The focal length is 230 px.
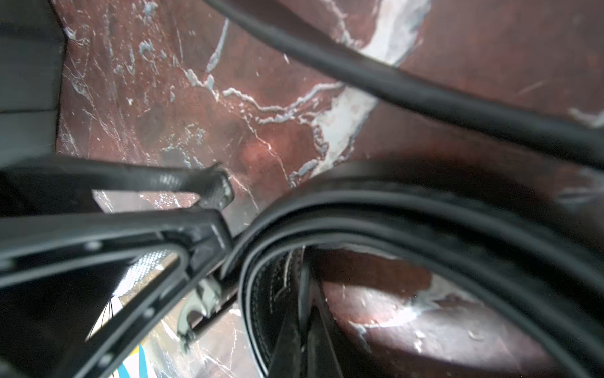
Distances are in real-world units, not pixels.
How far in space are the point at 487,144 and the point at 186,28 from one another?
133 millimetres

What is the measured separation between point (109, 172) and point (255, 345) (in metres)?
0.090

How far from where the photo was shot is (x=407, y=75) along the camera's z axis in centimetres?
6.6

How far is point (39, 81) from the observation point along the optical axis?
21.5cm

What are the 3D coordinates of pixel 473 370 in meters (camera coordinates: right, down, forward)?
(0.063, 0.061, 0.082)

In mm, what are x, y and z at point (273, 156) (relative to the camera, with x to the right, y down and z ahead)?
(-13, -14, 105)

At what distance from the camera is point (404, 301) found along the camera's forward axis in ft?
0.292

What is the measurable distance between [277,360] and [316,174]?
0.200 feet

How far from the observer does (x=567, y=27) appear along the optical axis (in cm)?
4.8

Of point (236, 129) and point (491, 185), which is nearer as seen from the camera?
point (491, 185)

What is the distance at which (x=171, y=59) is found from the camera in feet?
0.409

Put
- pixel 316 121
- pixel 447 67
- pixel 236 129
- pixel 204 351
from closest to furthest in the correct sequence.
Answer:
pixel 447 67 < pixel 316 121 < pixel 236 129 < pixel 204 351

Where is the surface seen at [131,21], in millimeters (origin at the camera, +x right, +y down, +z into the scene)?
(-102, -94, 135)

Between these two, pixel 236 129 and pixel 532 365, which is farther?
pixel 236 129

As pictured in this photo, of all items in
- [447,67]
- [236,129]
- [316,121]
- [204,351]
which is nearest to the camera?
[447,67]

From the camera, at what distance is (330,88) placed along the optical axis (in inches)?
3.15

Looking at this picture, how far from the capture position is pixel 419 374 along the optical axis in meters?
0.096

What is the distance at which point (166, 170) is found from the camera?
0.096 m

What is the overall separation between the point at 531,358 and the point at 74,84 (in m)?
0.361

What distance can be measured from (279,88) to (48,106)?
321 millimetres

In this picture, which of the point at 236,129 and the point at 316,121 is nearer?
the point at 316,121

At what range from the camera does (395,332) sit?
0.096 m

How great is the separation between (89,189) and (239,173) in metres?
0.061
